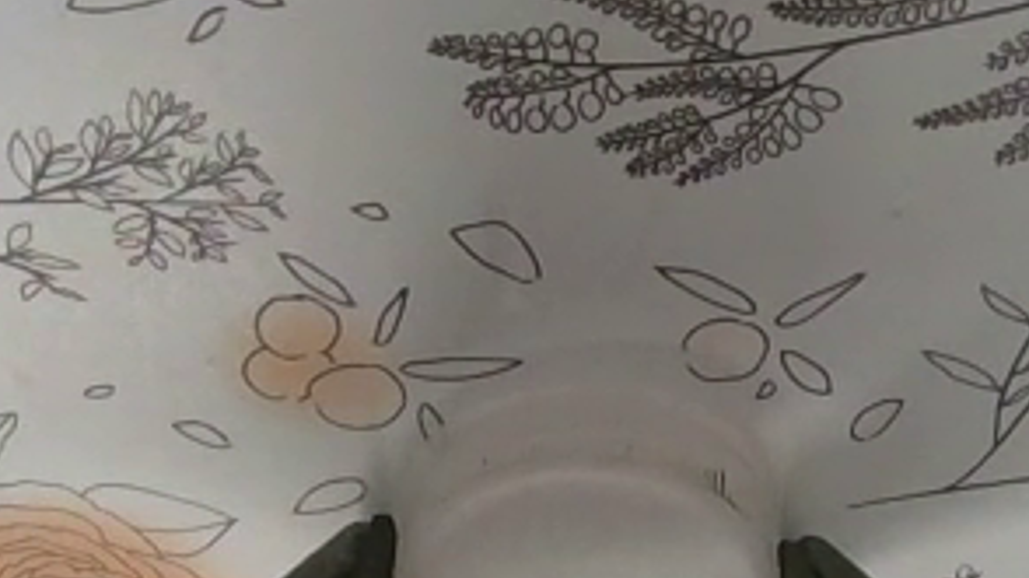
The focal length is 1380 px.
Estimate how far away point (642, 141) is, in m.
0.120
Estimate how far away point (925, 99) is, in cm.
11.7
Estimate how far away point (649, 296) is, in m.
0.130
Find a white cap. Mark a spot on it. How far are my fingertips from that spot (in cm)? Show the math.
Where the fingertips would meet: pixel (582, 557), depth ≈ 14.9 cm
White cap: pixel (586, 527), depth ≈ 13.4 cm
Ahead = object depth - fingertip depth = 13.4 - 14.9 = -1.5 cm
Right of the fingertips ≈ 0.1 cm
Down from the fingertips ≈ -0.5 cm
Total distance = sqrt(ahead^2 + right^2 + down^2) = sqrt((-1.5)^2 + 0.1^2 + (-0.5)^2) = 1.6 cm
